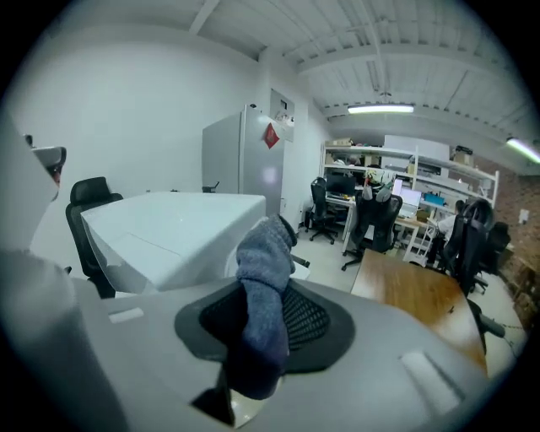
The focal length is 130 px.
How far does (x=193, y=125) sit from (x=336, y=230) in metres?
3.003

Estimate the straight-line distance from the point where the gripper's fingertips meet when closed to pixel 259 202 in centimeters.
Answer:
18.4

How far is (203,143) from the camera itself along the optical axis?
37.48 inches

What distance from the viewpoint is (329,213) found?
2134 mm

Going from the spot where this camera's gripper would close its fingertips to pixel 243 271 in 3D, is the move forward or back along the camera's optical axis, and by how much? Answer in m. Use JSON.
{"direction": "back", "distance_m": 0.024}

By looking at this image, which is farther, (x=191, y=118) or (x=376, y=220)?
(x=376, y=220)

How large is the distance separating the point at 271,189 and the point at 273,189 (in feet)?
0.135

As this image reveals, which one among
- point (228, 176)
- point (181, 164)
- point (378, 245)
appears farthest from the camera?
point (378, 245)

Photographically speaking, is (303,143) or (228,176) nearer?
(228,176)

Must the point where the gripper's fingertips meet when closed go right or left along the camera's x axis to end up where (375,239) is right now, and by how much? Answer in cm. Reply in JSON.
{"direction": "right", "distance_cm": 115.1}

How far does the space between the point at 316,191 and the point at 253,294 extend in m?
2.172

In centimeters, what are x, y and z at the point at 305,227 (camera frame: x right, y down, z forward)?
(79.0, 30.0, 275.6)

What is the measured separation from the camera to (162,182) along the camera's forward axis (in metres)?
0.888

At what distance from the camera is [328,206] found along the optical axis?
2.411 metres

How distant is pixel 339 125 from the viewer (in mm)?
2569

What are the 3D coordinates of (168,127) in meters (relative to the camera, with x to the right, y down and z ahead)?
(-0.860, -0.734, 0.785)

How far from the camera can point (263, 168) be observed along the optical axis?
895 millimetres

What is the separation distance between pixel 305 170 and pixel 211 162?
1.871 metres

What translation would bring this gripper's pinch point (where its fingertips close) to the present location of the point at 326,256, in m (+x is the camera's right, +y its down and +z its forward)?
(0.852, 0.577, 1.647)

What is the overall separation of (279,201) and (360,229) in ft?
3.384

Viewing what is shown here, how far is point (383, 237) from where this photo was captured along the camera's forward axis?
1.087 metres

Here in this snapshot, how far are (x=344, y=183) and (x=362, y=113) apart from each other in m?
1.863

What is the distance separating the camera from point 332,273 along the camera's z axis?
4.573 feet

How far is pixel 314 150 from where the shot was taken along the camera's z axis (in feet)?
8.050

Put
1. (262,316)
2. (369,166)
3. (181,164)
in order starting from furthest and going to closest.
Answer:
(369,166) → (181,164) → (262,316)

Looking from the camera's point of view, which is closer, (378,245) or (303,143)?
(378,245)

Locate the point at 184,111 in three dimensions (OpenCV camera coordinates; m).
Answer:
(-0.762, -0.917, 0.826)
